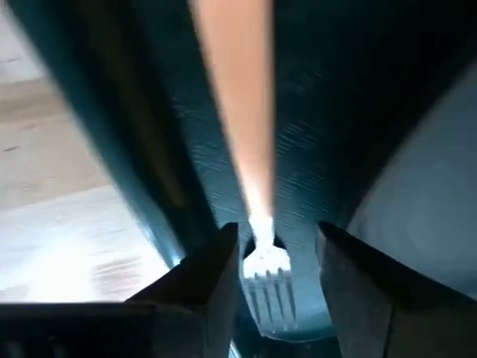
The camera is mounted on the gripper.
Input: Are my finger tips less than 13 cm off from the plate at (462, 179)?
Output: Yes
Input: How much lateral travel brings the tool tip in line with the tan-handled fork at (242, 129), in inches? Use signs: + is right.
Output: -0.5
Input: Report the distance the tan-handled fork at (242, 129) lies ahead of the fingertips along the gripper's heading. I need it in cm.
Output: 1.8
